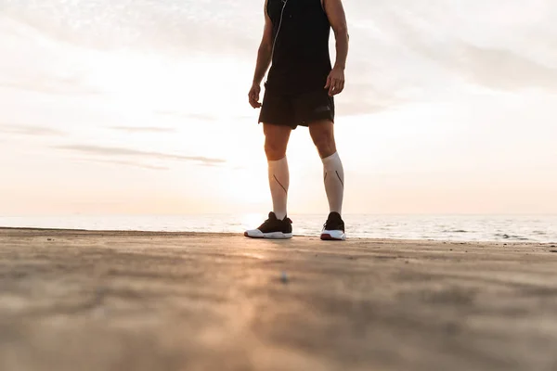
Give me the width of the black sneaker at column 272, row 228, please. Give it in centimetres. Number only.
12.6
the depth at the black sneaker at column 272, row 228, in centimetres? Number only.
368.9
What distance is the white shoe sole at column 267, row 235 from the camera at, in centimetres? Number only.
362.0
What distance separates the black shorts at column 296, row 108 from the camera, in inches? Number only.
145.6
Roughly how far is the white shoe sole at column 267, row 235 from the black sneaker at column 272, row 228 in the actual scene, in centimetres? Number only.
7.8
